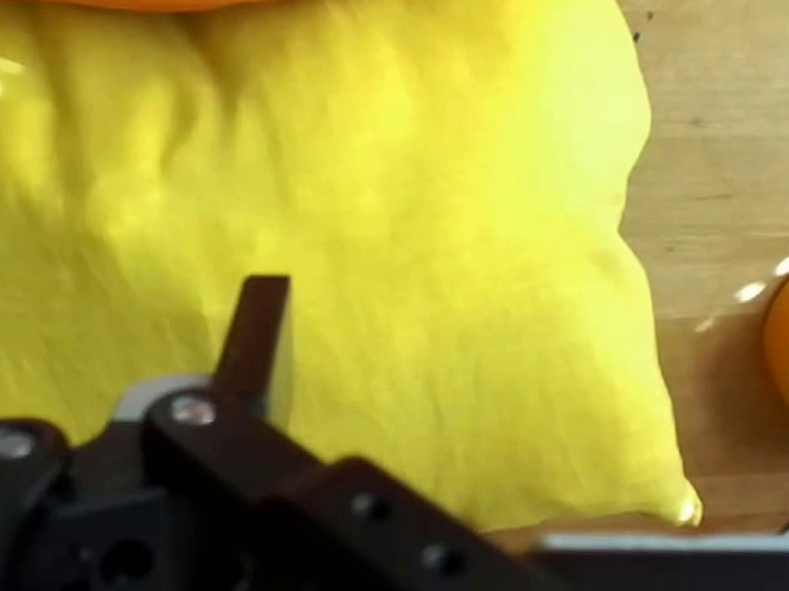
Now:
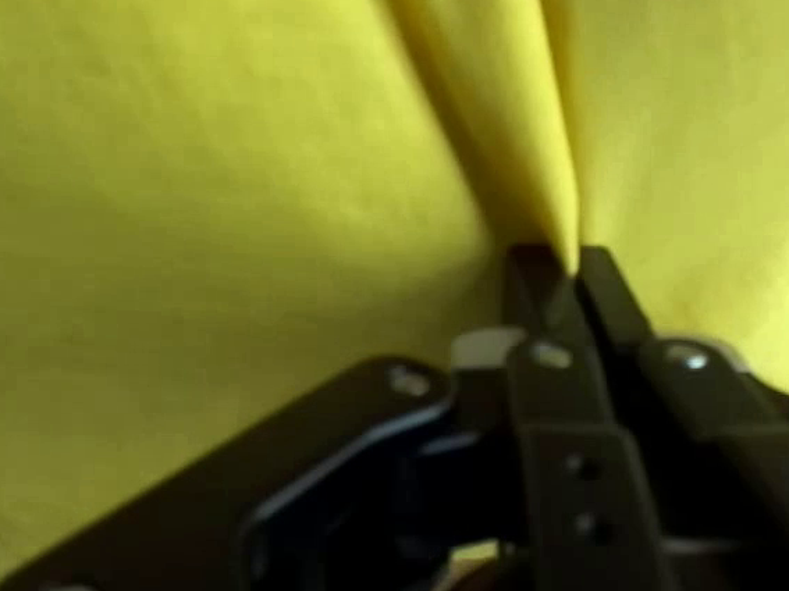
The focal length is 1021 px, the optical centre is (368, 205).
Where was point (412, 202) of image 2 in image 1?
[165, 327]
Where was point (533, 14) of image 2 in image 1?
[200, 247]
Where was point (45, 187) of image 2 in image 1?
[12, 334]
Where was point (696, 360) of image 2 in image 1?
on the gripper
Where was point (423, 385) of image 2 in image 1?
on the gripper
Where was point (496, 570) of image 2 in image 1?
on the gripper
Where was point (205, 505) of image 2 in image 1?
on the gripper
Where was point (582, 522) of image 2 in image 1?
on the gripper
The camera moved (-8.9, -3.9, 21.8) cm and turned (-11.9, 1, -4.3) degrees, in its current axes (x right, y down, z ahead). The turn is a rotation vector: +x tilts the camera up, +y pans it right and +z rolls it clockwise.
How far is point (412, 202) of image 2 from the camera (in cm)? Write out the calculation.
In image 1: (165, 327)
Lens distortion: small
With the camera's turn undone = (165, 327) rotated by (11.9, -1, 4.3) degrees = (146, 98)
Parallax in x = 146 - 412 = -266 px
Pixels from centre = 146 - 368 = -222 px
Depth = (focal length * move right - pixels from centre * move ahead) / parallax = (1021 * (-8.9) - (-222) * 21.8) / (-266) = (-9086.9 - (-4839.6)) / (-266) = -4247.3 / (-266) = 16.0 cm
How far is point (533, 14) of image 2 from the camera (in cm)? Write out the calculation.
In image 1: (200, 247)
Lens distortion: small
With the camera's turn undone = (200, 247) rotated by (11.9, -1, 4.3) degrees = (184, 20)
Parallax in x = 184 - 533 = -349 px
Pixels from centre = 184 - 368 = -184 px
Depth = (focal length * move right - pixels from centre * move ahead) / parallax = (1021 * (-8.9) - (-184) * 21.8) / (-349) = (-9086.9 - (-4011.2)) / (-349) = -5075.7 / (-349) = 14.5 cm
